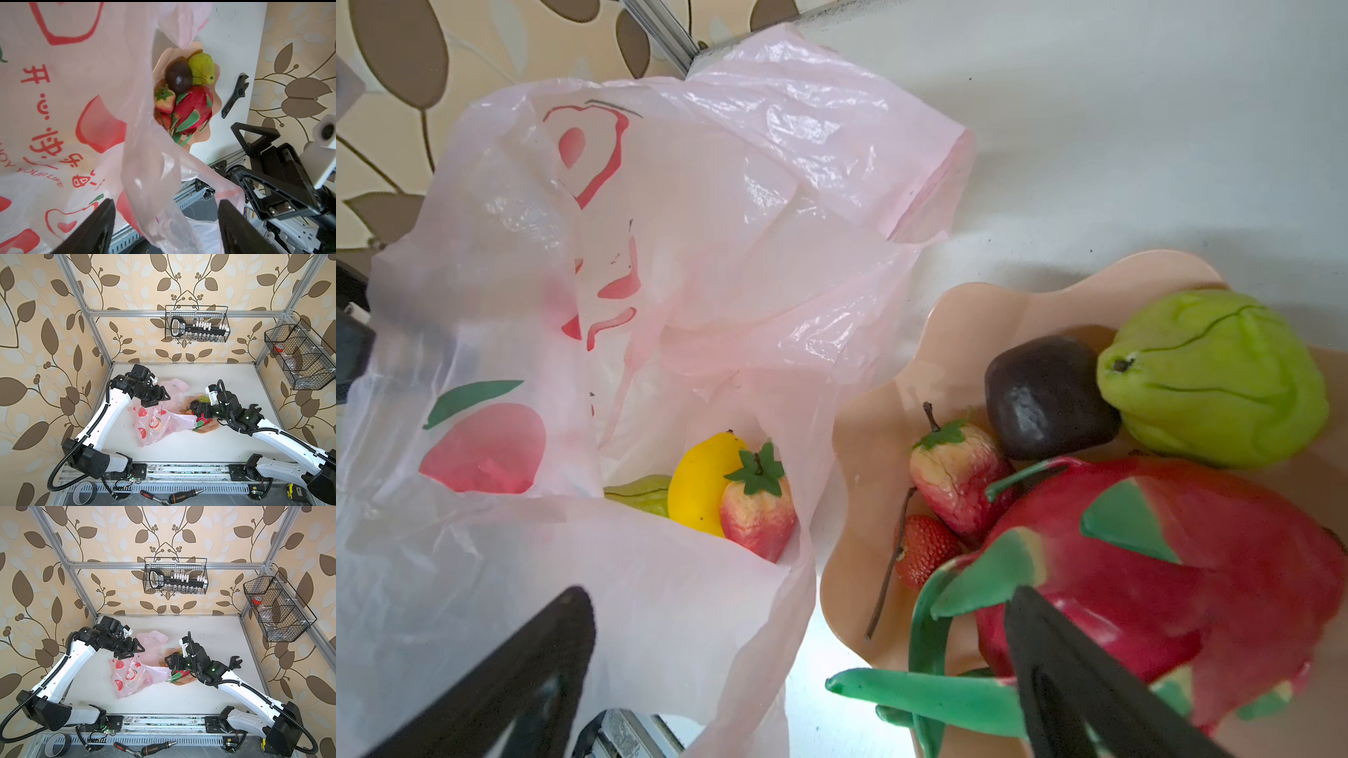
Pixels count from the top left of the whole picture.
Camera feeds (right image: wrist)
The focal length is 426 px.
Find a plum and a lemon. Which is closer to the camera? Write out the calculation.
Plum: pixel (1044, 398), depth: about 20.2 cm
Lemon: pixel (697, 480), depth: about 31.6 cm
Comparison: 20.2 < 31.6
Closer: plum
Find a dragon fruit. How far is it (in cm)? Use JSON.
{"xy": [1162, 564], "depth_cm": 14.0}
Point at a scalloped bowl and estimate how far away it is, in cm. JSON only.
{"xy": [872, 407], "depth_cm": 26.0}
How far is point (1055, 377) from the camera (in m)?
0.20
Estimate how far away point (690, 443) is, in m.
0.39
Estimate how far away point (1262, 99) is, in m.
0.25
